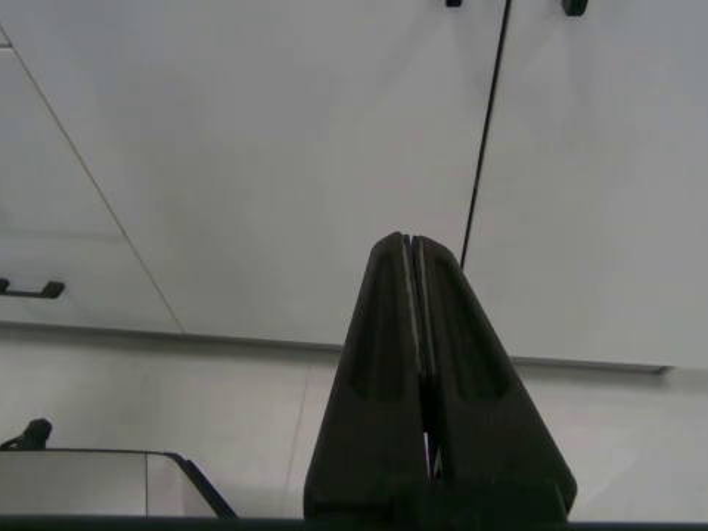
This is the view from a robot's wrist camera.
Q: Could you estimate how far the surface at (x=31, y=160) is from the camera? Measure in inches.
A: I'd say 19.1 inches.
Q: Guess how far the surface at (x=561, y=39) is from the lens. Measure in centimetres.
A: I'd say 34.4 centimetres.
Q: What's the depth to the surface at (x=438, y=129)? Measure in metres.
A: Estimated at 0.414 metres.
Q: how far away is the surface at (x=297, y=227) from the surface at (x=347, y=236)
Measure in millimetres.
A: Close to 55 millimetres.
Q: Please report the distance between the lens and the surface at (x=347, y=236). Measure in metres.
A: 0.529 metres.
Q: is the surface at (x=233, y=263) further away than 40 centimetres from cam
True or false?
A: true
